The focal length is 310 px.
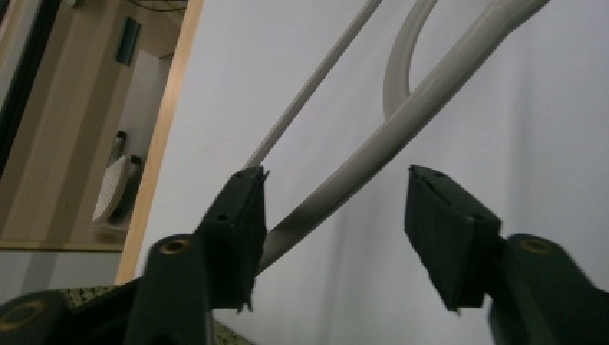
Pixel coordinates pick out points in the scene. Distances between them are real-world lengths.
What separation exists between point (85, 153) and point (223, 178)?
1.207 metres

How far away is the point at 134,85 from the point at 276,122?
219.5cm

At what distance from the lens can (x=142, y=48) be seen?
1.912m

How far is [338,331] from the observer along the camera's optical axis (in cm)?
23.0

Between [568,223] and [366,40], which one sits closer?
[568,223]

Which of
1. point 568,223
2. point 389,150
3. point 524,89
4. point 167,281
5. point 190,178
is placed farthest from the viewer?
point 190,178

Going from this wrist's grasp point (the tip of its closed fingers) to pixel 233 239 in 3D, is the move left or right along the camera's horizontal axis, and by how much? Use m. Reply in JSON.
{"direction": "left", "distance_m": 0.026}

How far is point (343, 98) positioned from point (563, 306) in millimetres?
242

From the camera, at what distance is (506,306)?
64 mm

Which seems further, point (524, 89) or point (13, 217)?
point (13, 217)

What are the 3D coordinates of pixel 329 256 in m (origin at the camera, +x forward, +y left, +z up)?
(0.248, -0.019, -0.067)

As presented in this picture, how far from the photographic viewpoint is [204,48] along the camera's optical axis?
45.0cm

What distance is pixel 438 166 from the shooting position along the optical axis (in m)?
0.214

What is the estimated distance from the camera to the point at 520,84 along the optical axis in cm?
19.6

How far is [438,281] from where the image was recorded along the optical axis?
0.083 m

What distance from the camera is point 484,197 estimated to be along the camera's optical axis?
19.3cm

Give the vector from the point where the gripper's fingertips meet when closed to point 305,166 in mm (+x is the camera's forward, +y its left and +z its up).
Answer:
(172, 10, 13)

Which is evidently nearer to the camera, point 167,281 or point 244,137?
point 167,281

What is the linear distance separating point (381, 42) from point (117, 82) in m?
1.443

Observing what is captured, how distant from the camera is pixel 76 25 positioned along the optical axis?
1241 mm

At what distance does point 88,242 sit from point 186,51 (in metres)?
1.121

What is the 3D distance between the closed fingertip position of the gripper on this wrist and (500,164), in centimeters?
13.7

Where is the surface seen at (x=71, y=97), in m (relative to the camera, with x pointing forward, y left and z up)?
(1.217, 0.922, 0.296)

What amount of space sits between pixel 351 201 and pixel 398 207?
39mm

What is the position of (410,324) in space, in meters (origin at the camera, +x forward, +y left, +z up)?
(0.202, -0.068, -0.099)

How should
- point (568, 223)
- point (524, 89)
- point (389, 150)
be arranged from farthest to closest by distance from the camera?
point (524, 89), point (568, 223), point (389, 150)

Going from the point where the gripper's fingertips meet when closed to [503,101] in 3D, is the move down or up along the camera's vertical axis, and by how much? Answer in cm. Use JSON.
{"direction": "up", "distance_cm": 5.3}
